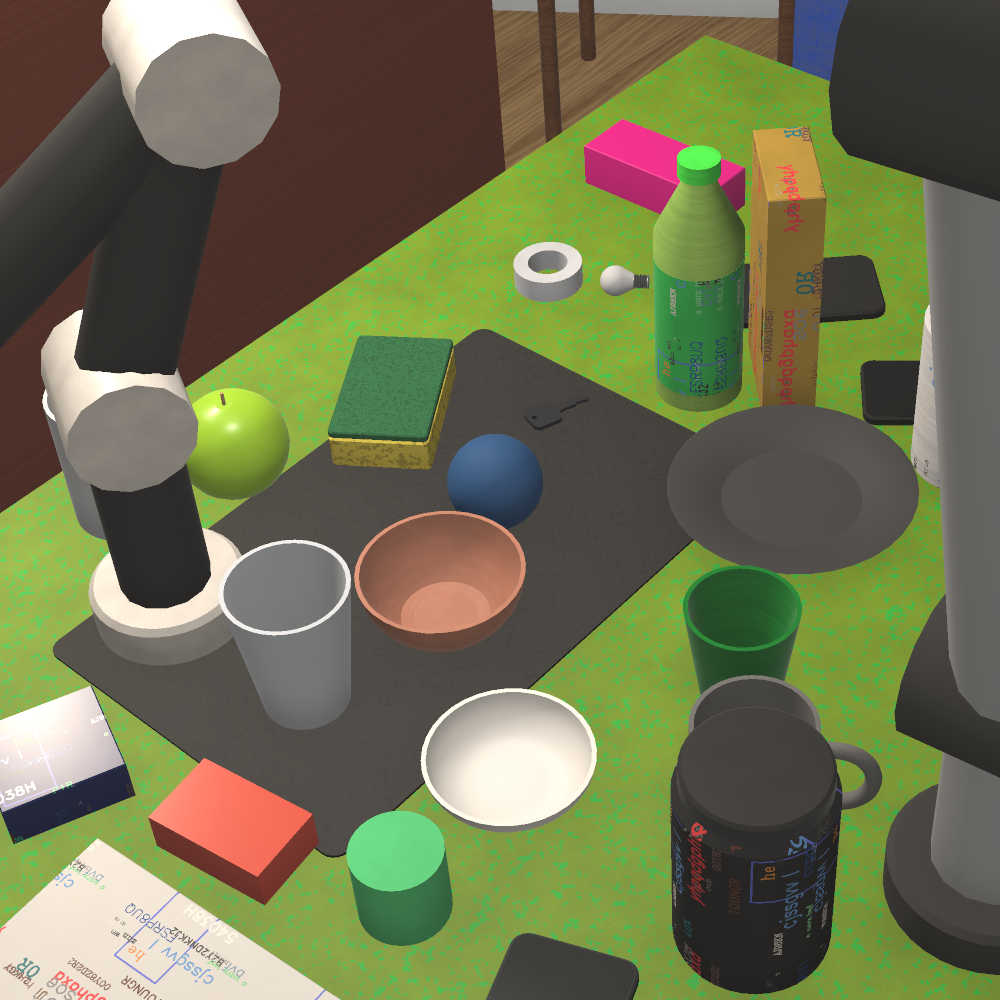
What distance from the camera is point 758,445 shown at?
4.556ft

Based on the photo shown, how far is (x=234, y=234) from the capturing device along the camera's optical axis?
74.36 inches

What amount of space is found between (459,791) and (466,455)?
25.1 cm

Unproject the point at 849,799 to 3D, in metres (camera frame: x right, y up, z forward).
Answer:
(0.204, -0.175, 1.133)

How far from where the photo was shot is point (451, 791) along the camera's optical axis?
3.863ft

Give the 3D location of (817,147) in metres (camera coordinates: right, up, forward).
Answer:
(0.275, 0.305, 1.678)

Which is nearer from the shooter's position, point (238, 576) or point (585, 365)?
point (238, 576)

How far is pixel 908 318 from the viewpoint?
1497mm

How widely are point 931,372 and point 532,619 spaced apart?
1.029 ft

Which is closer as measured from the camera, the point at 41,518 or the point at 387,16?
the point at 41,518

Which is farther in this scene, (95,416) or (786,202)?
(786,202)

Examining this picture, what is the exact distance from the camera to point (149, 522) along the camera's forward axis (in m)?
1.22

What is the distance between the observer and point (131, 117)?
104.5 cm

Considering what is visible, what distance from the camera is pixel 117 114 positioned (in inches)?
41.20

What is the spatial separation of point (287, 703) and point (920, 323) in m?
0.60

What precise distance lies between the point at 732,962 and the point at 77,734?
0.43 meters

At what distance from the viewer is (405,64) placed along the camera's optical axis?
1970 mm
